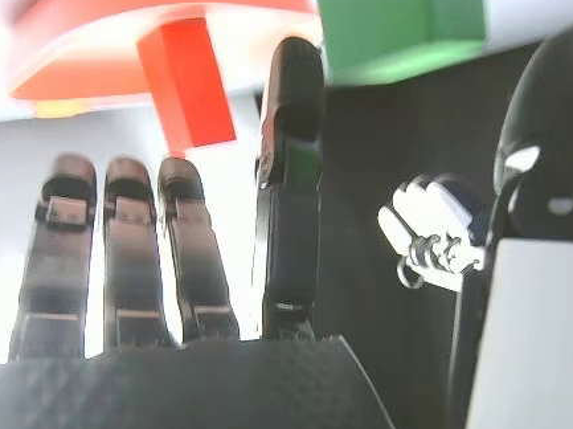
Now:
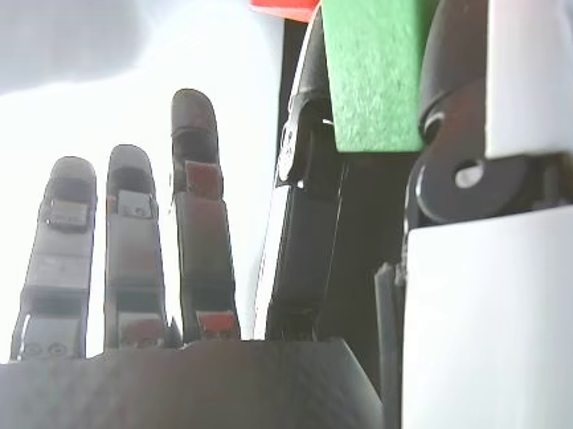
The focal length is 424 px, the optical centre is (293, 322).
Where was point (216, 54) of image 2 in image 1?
[215, 172]
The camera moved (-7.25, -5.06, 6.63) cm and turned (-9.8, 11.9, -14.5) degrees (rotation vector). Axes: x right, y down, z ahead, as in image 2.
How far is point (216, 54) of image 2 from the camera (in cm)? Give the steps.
Same point in image 1: (215, 172)
Lens distortion: too large to triangulate
Estimated depth ≈ 46.1 cm
